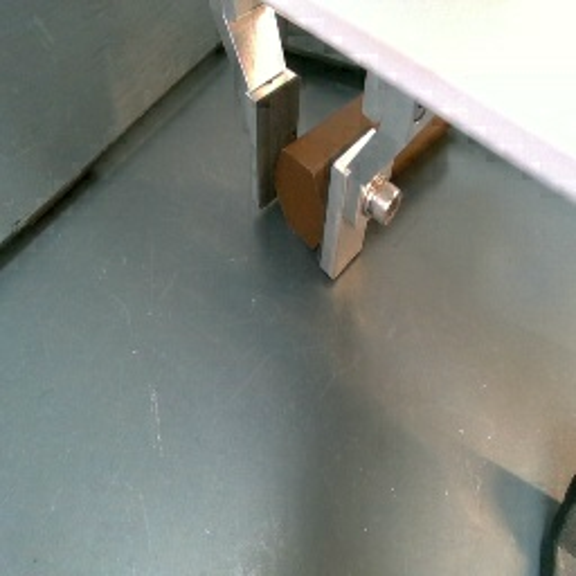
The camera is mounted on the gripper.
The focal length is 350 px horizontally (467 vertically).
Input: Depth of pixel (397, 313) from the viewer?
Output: About 5.2 inches.
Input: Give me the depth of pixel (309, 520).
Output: About 3.9 inches.
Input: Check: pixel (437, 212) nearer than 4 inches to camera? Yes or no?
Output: No.
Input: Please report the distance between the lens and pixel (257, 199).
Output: About 6.2 inches.
